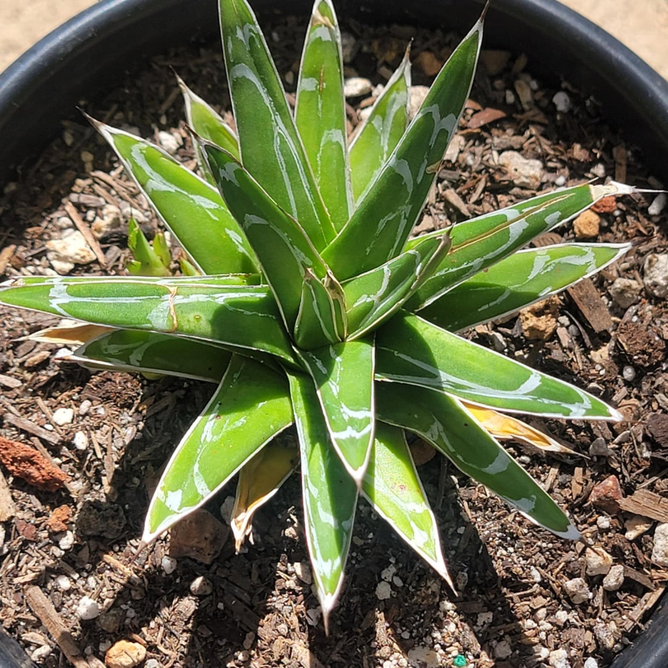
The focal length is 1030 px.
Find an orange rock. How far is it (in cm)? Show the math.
Location: (198, 537)
Endpoints: (169, 546), (229, 528)
Size in the image = sqrt((229 - 169)**2 + (546 - 528)**2) = 63 px
Physical size ~ 2.2 cm
Depth = focal length * physical size / size in the image = 1030 * 2.2 / 63 = 36.0 cm
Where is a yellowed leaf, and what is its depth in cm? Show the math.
Location: (516, 429)
Endpoints: (463, 403), (579, 453)
Size in the image = sqrt((579 - 463)**2 + (453 - 403)**2) = 126 px
Physical size ~ 4.2 cm
Depth = focal length * physical size / size in the image = 1030 * 4.2 / 126 = 34.3 cm
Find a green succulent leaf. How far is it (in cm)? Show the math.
Location: (407, 172)
Endpoints: (345, 278), (481, 20)
Size in the image = sqrt((481 - 345)**2 + (278 - 20)**2) = 292 px
Physical size ~ 8.7 cm
Depth = focal length * physical size / size in the image = 1030 * 8.7 / 292 = 30.7 cm
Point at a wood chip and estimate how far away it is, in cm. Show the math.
Location: (85, 232)
Endpoints: (66, 202), (106, 266)
Size in the image = sqrt((106 - 66)**2 + (266 - 202)**2) = 75 px
Physical size ~ 3.0 cm
Depth = focal length * physical size / size in the image = 1030 * 3.0 / 75 = 41.2 cm
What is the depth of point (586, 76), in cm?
40.9
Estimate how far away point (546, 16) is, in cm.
39.5
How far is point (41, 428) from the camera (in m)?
0.381
